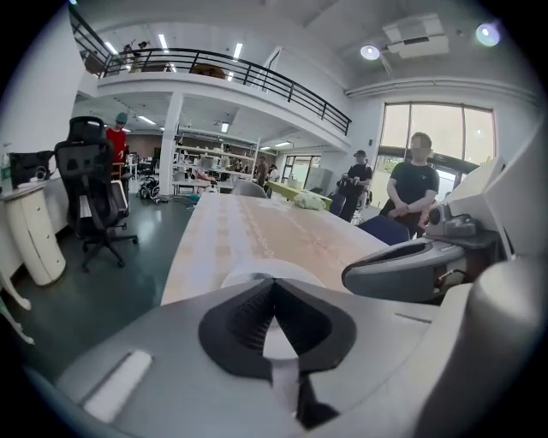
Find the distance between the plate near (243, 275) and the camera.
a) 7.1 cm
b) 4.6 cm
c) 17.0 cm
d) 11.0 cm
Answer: c
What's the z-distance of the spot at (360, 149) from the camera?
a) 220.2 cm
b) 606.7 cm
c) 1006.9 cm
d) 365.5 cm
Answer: d
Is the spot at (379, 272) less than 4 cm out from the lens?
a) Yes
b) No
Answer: b
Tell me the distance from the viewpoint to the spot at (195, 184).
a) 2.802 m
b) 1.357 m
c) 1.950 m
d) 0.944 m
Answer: a
